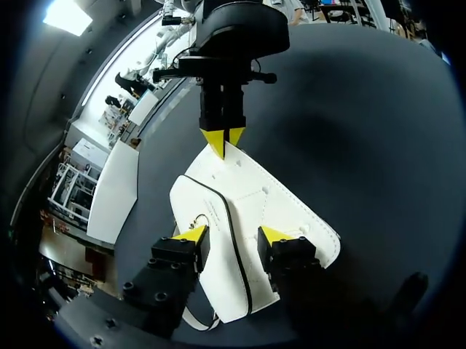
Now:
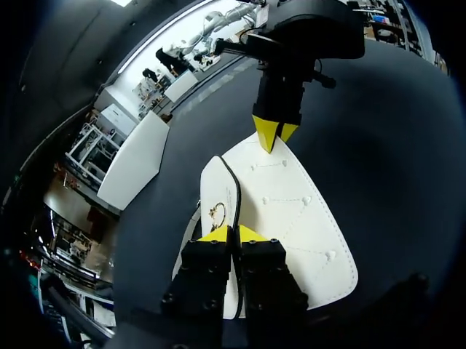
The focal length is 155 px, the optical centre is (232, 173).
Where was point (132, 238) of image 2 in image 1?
[129, 267]
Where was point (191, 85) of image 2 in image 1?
[153, 105]
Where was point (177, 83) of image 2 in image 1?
[139, 106]
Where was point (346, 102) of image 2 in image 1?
[296, 90]
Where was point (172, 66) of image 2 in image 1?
[132, 89]
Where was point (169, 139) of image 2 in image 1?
[140, 164]
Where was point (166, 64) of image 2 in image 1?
[126, 88]
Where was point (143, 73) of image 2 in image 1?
[106, 100]
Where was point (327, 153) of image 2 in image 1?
[282, 146]
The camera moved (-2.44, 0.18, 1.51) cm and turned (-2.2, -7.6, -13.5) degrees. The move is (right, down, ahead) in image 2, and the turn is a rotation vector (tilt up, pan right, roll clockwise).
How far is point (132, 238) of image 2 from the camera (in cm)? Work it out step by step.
Match in image 1: (129, 267)
Lens distortion: too large to triangulate
Depth by eye ≈ 37.4 cm
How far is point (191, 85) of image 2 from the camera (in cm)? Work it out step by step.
Match in image 1: (153, 105)
Lens distortion: too large to triangulate
Depth by eye ≈ 132.3 cm
